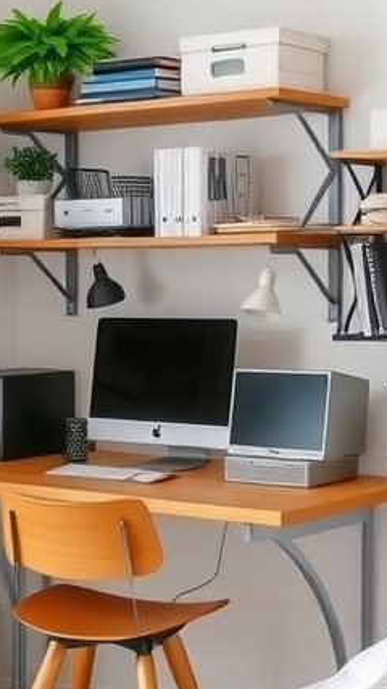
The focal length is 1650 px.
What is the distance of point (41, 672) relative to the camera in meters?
3.83

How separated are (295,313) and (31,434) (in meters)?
0.83

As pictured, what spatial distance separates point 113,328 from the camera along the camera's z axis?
459cm

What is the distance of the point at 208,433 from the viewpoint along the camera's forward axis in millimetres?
4384

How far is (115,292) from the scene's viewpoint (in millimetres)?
4536

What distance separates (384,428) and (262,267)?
1.85ft

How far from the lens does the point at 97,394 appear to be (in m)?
4.60

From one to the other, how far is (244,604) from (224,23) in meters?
1.60

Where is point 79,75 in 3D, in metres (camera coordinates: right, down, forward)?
(-0.33, -0.79, 4.82)

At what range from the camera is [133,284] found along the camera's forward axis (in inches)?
187

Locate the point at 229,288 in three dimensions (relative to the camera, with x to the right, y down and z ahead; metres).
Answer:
(0.10, -0.16, 4.56)

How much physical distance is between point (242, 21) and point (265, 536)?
1.49 meters

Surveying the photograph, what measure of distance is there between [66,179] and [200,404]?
2.71 feet

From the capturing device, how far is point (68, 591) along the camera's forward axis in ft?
13.4

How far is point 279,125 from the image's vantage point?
4.44 m

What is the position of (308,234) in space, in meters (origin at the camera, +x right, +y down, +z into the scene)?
(0.29, -0.27, 4.12)

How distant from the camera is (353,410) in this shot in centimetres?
417

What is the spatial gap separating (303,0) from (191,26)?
37 cm
